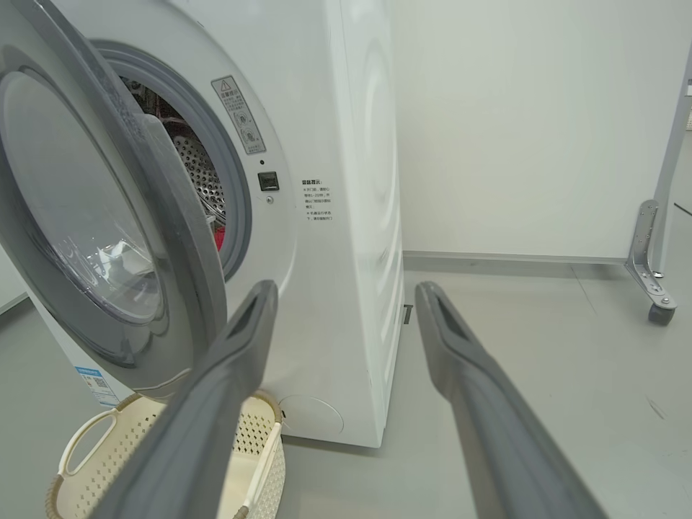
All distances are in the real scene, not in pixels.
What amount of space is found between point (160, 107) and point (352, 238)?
258 millimetres

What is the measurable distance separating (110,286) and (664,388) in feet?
3.104

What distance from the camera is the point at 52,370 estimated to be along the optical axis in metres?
0.831

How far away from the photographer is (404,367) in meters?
0.741

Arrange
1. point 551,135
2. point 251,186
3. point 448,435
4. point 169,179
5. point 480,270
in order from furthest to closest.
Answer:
point 480,270 > point 551,135 > point 448,435 > point 251,186 > point 169,179

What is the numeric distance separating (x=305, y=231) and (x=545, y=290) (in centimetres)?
79.2

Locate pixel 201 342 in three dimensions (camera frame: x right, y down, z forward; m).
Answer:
(-0.124, 0.069, 0.293)

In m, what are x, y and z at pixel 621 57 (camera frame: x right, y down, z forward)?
(0.525, -0.385, 0.698)

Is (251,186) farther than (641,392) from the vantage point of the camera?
No

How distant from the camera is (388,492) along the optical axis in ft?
1.663

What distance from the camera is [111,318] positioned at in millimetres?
466

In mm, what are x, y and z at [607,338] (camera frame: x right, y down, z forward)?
(556, 167, 755)

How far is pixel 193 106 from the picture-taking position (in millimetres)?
368

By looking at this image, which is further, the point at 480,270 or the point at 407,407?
the point at 480,270

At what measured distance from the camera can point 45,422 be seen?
2.236 ft

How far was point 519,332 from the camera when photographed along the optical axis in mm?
805

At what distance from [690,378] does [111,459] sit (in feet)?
3.276

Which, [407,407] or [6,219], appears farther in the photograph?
[407,407]

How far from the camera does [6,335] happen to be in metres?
0.992

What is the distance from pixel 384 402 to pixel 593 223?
2.220ft

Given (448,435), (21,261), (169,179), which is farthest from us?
(448,435)

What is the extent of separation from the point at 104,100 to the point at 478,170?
0.804 metres

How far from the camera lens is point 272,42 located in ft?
1.040
